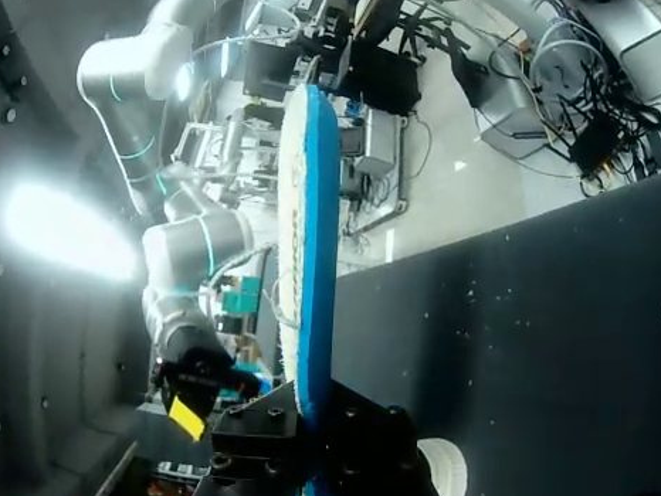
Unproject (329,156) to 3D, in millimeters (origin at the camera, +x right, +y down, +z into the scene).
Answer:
(0, -26, 83)

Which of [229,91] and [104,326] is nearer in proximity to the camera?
[104,326]

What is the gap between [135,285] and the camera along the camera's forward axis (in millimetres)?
4195

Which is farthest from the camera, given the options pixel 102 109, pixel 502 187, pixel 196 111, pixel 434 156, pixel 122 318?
pixel 196 111

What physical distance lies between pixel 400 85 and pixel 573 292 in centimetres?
210.4

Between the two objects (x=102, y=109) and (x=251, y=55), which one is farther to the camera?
(x=251, y=55)

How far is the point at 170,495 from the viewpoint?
8.428 feet

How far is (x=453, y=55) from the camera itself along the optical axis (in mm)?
774

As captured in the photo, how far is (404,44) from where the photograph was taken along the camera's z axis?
6.579 ft

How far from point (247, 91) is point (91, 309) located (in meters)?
3.420

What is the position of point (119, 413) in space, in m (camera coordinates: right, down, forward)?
(-3.588, 2.726, 3.558)

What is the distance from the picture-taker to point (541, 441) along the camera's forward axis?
0.420ft

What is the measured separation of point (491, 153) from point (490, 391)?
4.039ft

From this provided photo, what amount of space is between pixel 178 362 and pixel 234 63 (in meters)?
6.470

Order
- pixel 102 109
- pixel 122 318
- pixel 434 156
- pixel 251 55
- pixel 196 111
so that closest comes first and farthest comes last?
pixel 102 109
pixel 434 156
pixel 251 55
pixel 122 318
pixel 196 111

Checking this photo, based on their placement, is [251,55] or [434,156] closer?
[434,156]

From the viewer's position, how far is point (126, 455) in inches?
123.48

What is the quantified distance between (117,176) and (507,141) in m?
3.929

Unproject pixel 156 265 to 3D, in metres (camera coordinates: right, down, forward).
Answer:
(-0.255, 0.021, 0.387)

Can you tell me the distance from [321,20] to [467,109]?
333.1cm

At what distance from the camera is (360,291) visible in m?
0.477

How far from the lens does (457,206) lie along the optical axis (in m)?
1.342

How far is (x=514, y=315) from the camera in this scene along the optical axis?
18.9 cm
